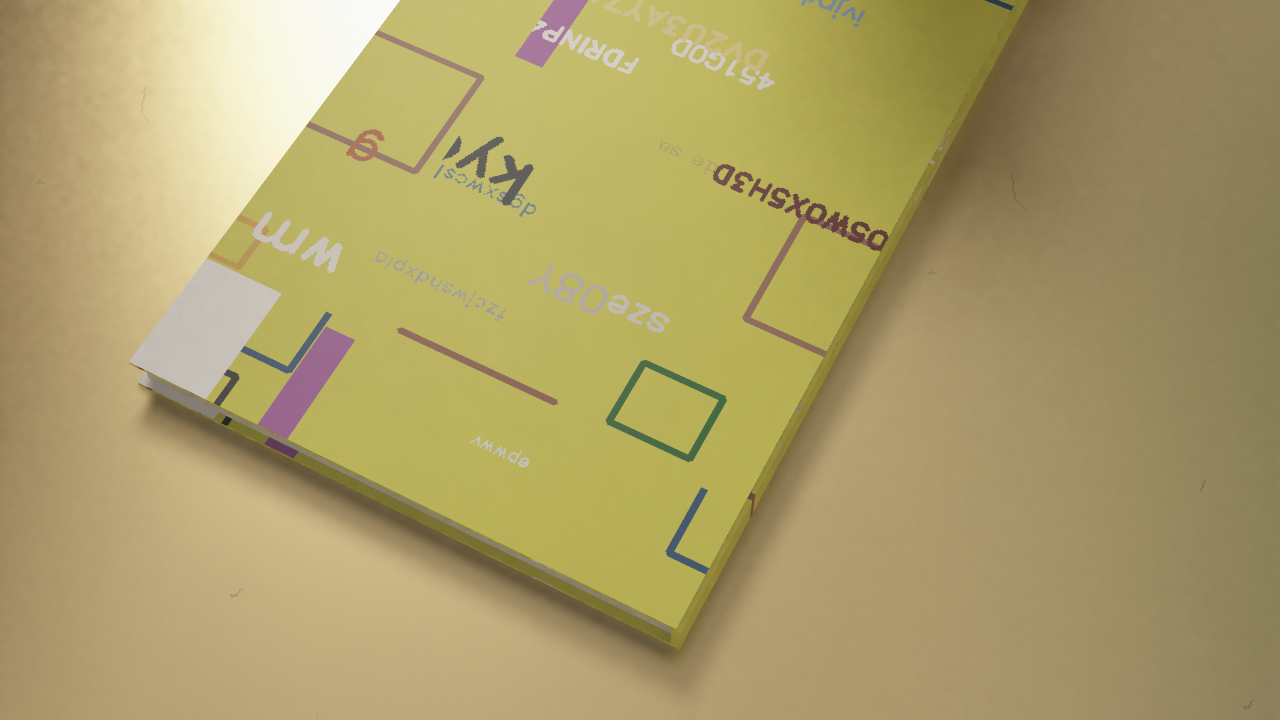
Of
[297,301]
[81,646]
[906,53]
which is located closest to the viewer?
[81,646]

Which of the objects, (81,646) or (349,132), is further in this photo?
(349,132)

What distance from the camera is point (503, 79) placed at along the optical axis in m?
0.447

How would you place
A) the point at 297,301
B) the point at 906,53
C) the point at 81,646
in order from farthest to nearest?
the point at 906,53
the point at 297,301
the point at 81,646

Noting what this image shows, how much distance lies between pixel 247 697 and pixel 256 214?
110 mm

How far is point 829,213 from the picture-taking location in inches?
16.92

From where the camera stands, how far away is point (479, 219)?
42.8cm

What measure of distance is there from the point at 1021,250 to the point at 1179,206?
4.0 cm

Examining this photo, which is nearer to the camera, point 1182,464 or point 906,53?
point 1182,464

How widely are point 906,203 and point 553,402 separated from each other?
94mm

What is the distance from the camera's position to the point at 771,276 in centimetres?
42.1

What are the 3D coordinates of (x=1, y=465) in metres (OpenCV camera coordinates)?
(-0.136, 0.022, 0.407)

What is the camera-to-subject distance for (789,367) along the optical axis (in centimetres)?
41.0

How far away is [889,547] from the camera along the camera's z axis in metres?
0.401

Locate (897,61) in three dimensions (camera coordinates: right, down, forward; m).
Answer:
(0.061, -0.070, 0.451)

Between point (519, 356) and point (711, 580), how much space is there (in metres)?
0.064

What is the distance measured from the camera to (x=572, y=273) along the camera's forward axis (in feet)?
1.381

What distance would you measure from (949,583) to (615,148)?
125mm

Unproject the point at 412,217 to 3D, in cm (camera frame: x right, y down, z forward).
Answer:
(-5.1, -3.2, 42.8)

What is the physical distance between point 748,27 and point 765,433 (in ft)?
0.357

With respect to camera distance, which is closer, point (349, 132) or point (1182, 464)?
point (1182, 464)

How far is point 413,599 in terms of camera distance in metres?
0.394

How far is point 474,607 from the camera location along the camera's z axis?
0.393m
